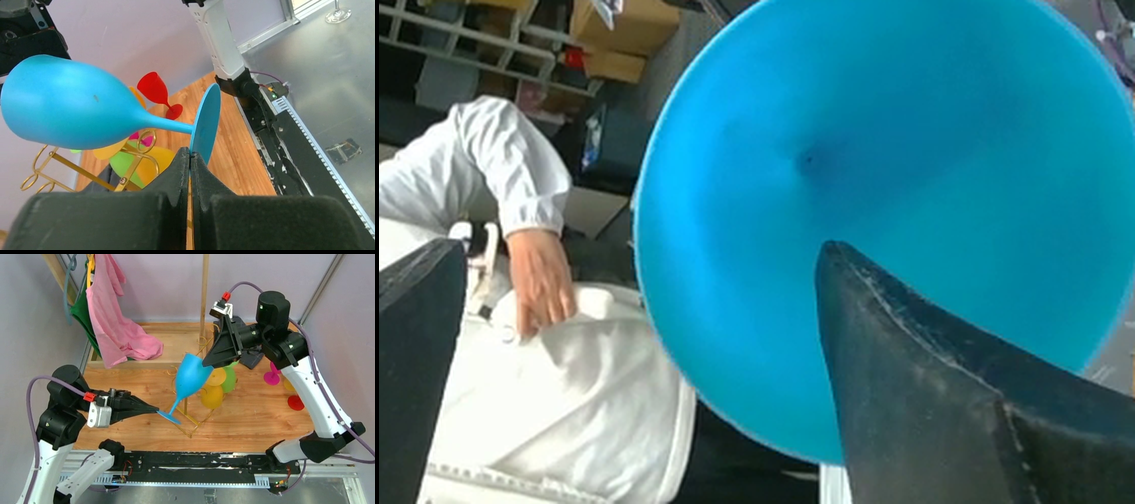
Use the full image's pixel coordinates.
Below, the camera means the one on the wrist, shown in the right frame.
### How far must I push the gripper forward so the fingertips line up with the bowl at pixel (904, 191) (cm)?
0.7

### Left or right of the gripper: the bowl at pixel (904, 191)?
right

